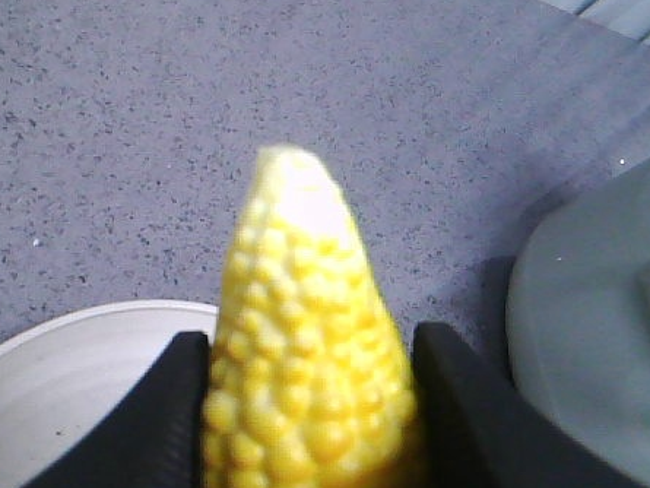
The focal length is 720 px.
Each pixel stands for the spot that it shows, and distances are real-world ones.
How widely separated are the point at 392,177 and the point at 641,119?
396 millimetres

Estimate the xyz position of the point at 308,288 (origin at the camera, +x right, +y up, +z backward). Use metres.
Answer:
(-0.002, -0.006, -0.097)

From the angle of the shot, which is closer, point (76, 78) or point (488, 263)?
point (76, 78)

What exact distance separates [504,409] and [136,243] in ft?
0.740

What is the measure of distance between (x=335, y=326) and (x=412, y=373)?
0.020 m

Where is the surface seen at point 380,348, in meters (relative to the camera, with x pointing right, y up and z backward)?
(0.007, -0.014, -0.100)

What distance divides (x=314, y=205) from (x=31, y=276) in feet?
0.614

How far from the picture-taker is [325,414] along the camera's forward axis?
9.2 centimetres

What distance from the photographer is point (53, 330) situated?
223mm

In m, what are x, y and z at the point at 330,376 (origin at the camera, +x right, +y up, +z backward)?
(0.001, -0.017, -0.094)

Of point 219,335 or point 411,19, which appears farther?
point 411,19

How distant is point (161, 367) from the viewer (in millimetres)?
102

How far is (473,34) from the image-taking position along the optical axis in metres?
0.583

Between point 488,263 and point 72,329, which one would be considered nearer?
point 72,329

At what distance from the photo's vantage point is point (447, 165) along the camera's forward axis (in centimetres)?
46.0

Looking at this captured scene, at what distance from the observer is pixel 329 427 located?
0.092 m

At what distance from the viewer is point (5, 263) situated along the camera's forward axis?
255mm

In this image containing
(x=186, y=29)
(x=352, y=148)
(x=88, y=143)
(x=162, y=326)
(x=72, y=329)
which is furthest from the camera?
(x=352, y=148)

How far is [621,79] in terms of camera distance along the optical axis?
28.60 inches

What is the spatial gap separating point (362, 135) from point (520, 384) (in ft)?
0.547

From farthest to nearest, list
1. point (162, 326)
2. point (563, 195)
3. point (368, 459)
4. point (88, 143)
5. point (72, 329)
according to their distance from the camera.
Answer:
1. point (563, 195)
2. point (88, 143)
3. point (162, 326)
4. point (72, 329)
5. point (368, 459)

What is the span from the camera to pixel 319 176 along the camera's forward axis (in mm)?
108
